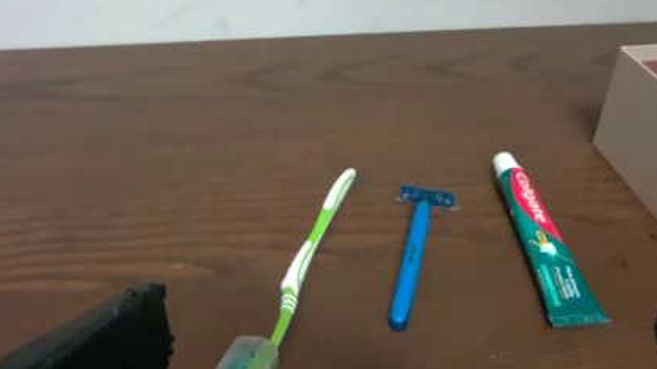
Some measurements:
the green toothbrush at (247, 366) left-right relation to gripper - left
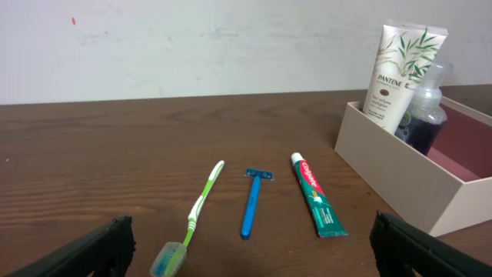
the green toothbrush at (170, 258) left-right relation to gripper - left
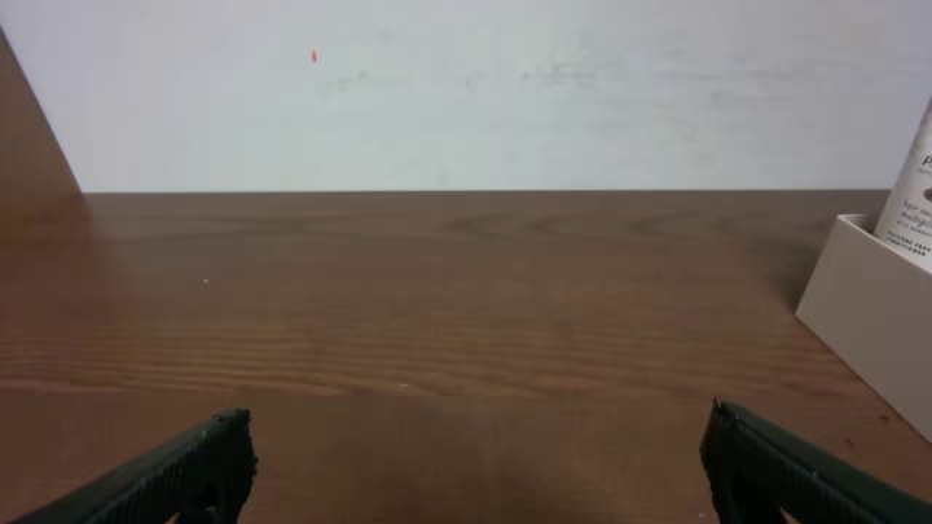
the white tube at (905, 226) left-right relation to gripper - right
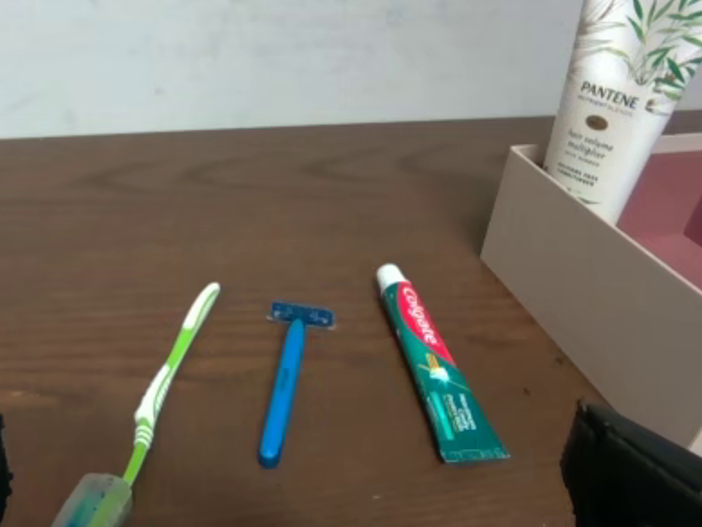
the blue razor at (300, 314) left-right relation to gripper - right
